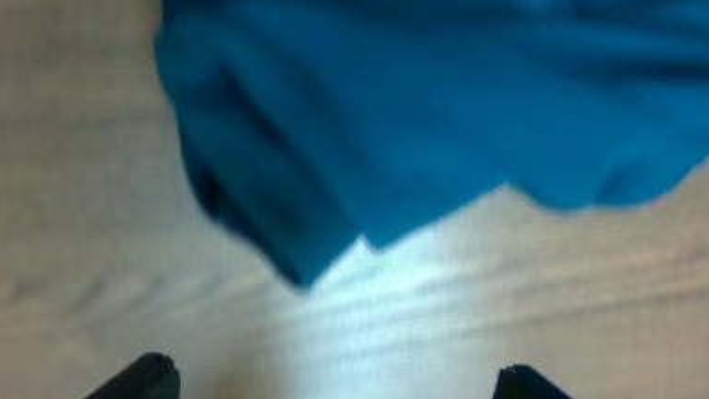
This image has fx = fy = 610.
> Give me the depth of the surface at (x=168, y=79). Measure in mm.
255 millimetres
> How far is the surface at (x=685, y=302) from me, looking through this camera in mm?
349 millimetres
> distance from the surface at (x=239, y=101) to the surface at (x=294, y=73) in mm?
28 millimetres
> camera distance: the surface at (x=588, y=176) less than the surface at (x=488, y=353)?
Yes
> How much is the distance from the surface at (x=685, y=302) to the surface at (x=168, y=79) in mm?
304 millimetres
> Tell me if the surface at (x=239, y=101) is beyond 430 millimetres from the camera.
No
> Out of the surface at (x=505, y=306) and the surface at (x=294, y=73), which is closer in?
The surface at (x=294, y=73)
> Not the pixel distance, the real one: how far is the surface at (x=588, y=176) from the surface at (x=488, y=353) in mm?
125 millimetres
